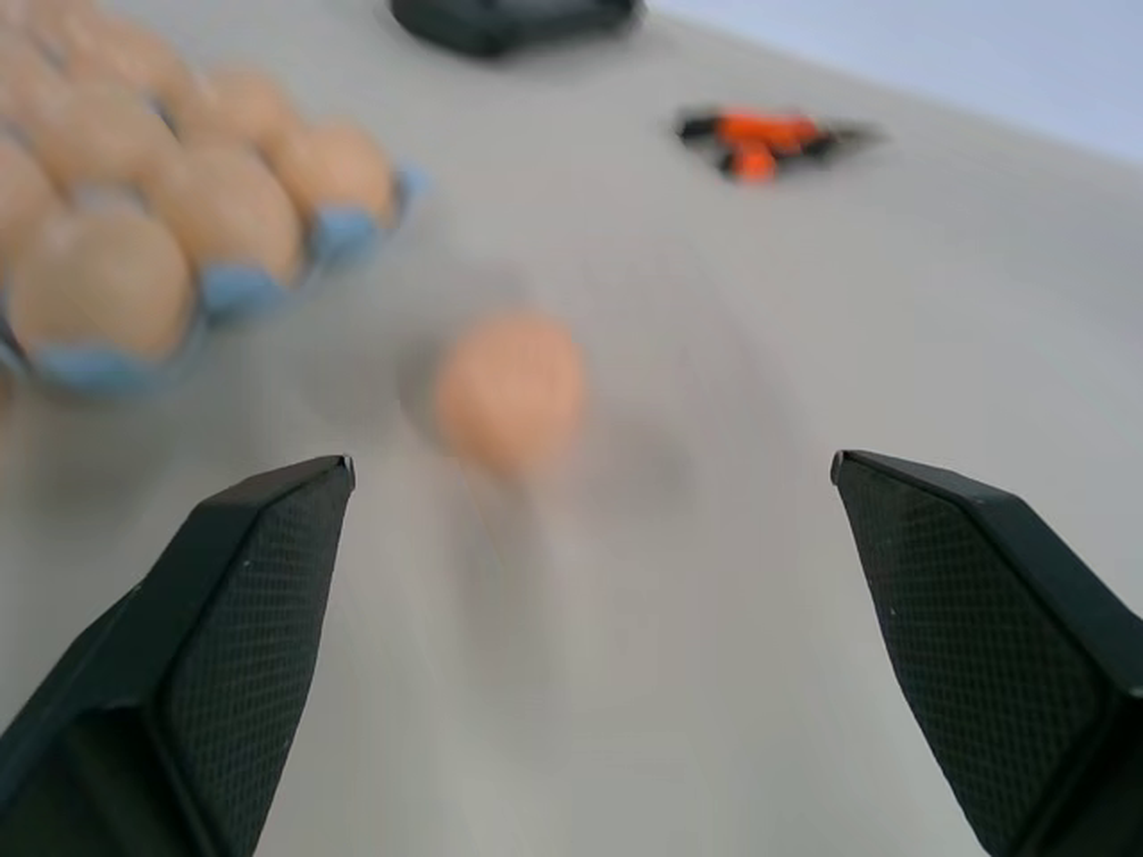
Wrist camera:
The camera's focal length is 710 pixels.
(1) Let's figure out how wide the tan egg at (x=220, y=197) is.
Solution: Around 4.6 centimetres.
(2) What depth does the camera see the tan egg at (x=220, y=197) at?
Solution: Around 20.0 centimetres.
